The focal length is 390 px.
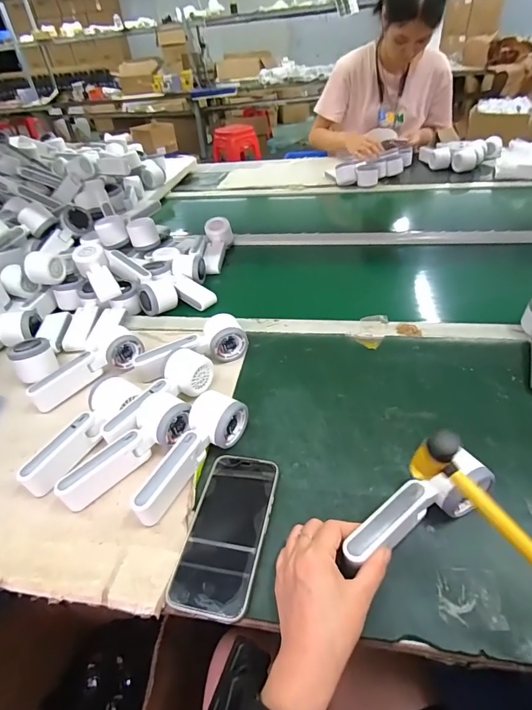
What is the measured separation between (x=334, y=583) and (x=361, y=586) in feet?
0.080

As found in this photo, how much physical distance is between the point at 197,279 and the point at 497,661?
0.690 meters

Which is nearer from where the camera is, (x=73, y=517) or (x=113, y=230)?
(x=73, y=517)

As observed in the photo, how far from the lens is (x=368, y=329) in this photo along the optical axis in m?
0.636

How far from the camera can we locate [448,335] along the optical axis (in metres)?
0.610

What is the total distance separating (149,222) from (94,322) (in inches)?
10.80

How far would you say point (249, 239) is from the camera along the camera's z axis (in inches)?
37.52

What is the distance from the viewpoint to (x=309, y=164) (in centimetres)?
156.6

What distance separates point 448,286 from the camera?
75.39 inches

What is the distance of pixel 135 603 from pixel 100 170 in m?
1.105

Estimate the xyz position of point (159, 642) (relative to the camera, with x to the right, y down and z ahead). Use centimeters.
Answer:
(-15.7, 42.1, 57.8)

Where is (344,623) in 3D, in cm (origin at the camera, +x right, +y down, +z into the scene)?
(6.0, 20.6, 30.2)

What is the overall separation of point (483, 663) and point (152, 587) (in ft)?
0.944

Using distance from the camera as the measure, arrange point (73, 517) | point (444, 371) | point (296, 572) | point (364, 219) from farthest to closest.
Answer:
1. point (364, 219)
2. point (444, 371)
3. point (73, 517)
4. point (296, 572)

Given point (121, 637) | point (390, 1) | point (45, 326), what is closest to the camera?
point (45, 326)

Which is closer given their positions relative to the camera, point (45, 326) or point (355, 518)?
point (355, 518)

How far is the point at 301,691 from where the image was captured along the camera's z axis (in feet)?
0.909

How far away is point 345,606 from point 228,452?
0.216 metres

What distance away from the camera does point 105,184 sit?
1076mm

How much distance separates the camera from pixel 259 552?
382 millimetres

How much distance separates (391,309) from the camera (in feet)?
6.592

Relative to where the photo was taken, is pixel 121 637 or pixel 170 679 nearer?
pixel 170 679

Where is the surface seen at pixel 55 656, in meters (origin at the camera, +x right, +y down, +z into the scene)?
(-0.399, 0.573, 0.747)
